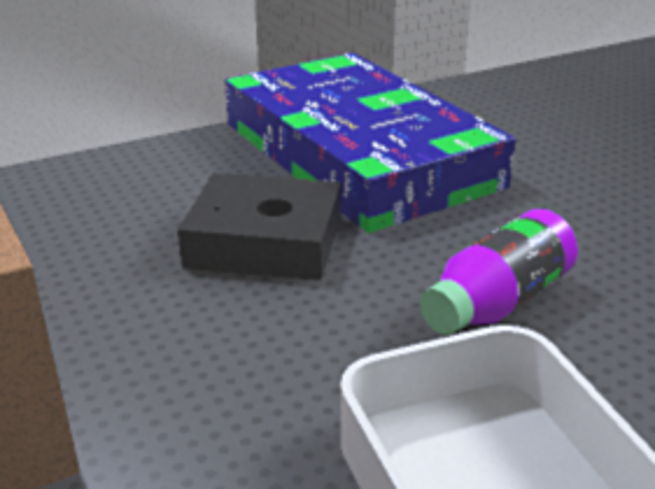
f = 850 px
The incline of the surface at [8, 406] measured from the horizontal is 90°.
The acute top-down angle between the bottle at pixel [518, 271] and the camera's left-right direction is 44°.
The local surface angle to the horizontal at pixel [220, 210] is 0°.
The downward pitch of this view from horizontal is 31°.
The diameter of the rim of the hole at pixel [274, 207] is 26 mm.
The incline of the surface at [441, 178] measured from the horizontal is 90°.
